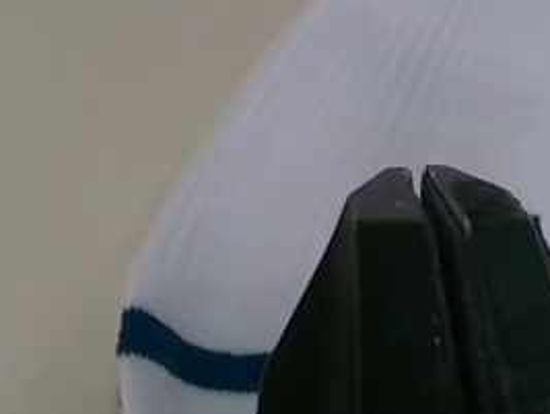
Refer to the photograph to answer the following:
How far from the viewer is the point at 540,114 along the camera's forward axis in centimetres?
16.2

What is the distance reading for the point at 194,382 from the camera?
0.424 feet

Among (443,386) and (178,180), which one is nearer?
(443,386)

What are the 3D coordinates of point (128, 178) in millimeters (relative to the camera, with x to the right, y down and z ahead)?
(-28, -6, 160)

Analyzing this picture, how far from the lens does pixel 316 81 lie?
0.17 m

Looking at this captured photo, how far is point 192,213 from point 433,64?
0.06 meters

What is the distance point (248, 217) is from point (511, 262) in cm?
8.1

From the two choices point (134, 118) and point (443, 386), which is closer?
point (443, 386)

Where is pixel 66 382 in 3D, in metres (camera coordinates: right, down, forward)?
(-0.033, 0.027, 0.137)

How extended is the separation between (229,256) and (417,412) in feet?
0.28

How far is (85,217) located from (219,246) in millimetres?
28

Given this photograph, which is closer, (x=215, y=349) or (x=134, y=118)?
(x=215, y=349)

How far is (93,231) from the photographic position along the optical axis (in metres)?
0.15

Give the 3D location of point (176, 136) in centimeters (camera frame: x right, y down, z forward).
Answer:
(-2.0, -1.4, 16.6)

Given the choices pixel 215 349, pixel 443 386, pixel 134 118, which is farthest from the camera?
pixel 134 118

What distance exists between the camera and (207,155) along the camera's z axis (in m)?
0.16

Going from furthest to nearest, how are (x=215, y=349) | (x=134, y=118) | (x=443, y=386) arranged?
1. (x=134, y=118)
2. (x=215, y=349)
3. (x=443, y=386)

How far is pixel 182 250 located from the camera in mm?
145

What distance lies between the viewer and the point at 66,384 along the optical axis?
0.14m

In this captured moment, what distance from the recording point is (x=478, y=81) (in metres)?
0.17

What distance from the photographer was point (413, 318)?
6.6 cm

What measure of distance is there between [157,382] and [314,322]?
0.07 meters
